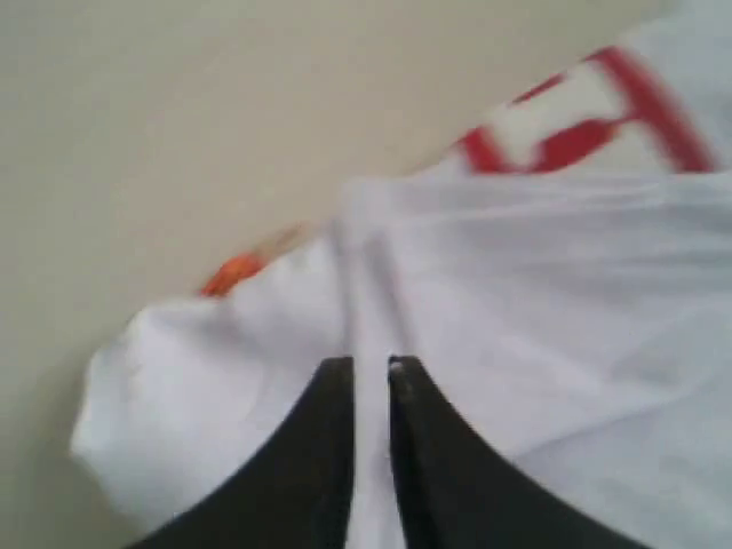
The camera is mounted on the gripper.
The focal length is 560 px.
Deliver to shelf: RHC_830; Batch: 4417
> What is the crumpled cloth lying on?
The beige surface
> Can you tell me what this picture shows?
A blurry close-up of crumpled white fabric with some red markings and a small orange patch at its edge, on a plain beige surface, with dark gripper tips at the bottom.
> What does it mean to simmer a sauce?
Cook it gently just below boiling
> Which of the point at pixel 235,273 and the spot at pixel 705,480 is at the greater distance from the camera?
The point at pixel 235,273
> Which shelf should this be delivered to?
RHC_830
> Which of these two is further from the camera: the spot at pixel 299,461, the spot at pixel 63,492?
The spot at pixel 63,492
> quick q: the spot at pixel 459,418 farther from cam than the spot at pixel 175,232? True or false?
False
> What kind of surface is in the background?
A plain beige surface
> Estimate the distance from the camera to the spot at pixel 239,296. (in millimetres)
About 249 millimeters
